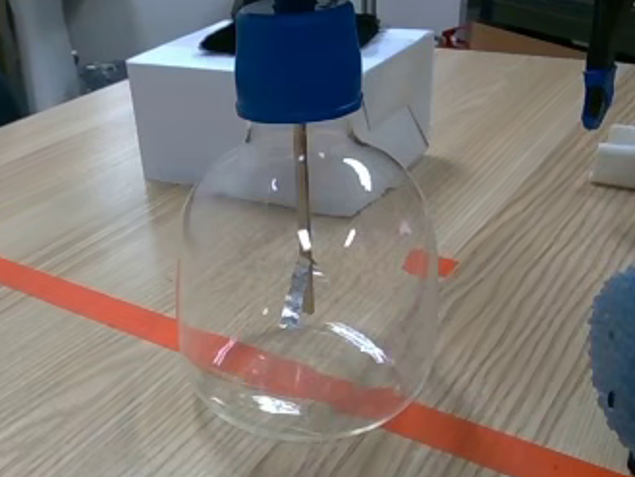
Taking point 170,252 as the closer one, how much farther is point 485,196? Roughly is fine. Roughly 6 centimetres
Give the pixel coordinates of the electroscope. 307,292
